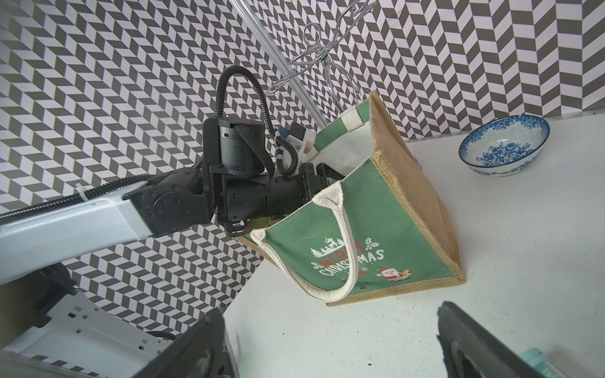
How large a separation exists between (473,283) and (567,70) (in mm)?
361

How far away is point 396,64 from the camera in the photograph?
51.4 centimetres

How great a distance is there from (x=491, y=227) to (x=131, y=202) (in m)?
0.487

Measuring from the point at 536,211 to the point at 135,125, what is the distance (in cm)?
87.0

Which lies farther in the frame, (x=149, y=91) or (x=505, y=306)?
(x=149, y=91)

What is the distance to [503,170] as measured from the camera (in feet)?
1.175

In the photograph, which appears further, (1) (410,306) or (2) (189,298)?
(2) (189,298)

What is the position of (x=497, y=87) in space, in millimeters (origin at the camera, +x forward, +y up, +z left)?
(416, 205, -355)

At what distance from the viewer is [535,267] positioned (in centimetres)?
26.8

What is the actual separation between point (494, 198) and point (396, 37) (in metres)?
0.377

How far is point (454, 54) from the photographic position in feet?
1.393

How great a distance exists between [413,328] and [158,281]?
688 mm

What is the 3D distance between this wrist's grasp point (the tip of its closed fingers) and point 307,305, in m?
0.410

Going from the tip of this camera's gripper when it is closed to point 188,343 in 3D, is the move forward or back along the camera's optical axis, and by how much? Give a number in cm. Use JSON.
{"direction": "back", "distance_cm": 2.4}

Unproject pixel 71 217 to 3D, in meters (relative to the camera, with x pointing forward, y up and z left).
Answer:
(0.223, -0.020, 0.263)

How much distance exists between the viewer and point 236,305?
63.9 centimetres

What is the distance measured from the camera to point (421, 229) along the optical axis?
25.7cm

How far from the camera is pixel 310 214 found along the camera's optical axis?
0.244 m

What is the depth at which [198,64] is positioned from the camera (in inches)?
24.27

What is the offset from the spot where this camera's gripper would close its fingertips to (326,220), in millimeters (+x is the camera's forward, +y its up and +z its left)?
(155, 25, -10)

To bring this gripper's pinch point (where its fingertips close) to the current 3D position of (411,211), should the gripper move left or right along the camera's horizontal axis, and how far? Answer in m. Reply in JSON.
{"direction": "right", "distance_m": 0.106}

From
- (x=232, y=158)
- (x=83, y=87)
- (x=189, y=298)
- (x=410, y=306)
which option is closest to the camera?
(x=232, y=158)

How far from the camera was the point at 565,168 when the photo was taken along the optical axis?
0.324 m

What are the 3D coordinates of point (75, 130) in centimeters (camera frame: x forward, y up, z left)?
(49.8, 15.0, 57.7)

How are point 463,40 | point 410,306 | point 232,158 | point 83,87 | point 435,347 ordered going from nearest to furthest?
point 232,158 → point 435,347 → point 410,306 → point 463,40 → point 83,87

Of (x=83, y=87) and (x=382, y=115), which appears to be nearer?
(x=382, y=115)

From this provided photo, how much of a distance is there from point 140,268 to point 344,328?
590 mm
